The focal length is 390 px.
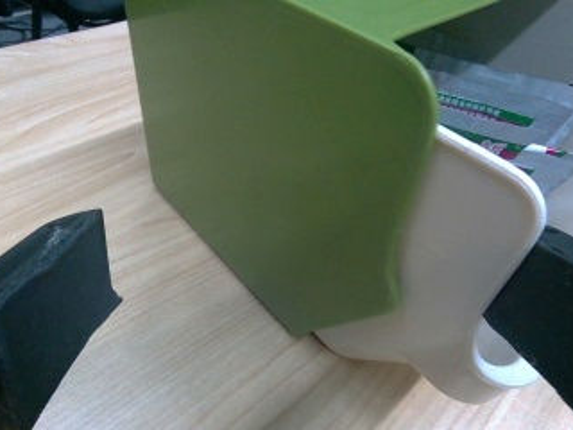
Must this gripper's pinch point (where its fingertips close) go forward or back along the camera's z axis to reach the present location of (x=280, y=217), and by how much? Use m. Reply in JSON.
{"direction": "forward", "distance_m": 0.021}

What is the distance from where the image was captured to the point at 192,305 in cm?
17.5

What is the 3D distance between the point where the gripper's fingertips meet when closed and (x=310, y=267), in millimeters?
24

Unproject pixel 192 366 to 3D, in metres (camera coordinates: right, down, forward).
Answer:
(-0.039, 0.062, 0.157)

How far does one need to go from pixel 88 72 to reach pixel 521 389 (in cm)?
34.1

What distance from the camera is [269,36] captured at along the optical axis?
10.1cm

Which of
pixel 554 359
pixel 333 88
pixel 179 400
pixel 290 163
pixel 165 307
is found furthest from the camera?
pixel 165 307

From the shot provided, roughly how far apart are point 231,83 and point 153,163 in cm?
10.0

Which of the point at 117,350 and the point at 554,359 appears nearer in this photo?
the point at 554,359

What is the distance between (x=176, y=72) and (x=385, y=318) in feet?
0.377

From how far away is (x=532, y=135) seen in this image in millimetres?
167

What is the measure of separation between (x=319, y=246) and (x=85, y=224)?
71 mm

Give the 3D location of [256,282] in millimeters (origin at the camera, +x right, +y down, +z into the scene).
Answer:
(-13, 30, 172)

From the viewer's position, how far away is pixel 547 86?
6.46 inches

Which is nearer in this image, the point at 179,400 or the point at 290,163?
the point at 290,163

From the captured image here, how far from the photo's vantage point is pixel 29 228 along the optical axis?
19.0cm

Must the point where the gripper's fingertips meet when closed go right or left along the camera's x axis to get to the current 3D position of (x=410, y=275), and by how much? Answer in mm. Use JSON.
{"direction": "right", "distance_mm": 30}

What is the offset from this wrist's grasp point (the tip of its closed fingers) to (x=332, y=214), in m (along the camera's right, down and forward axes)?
(0.012, -0.008, -0.001)

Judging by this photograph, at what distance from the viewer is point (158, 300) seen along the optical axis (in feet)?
0.572

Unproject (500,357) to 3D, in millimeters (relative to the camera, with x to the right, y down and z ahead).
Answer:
(56, 38, 107)

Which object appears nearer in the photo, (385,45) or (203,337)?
(385,45)

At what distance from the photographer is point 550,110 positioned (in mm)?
166

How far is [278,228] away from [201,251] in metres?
0.072

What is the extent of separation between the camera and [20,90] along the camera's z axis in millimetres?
270

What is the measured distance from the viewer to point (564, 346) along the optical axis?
0.069 m

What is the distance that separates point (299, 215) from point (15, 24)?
6.773 ft

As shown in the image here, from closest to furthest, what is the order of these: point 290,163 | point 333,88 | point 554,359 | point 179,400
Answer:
point 554,359, point 333,88, point 290,163, point 179,400
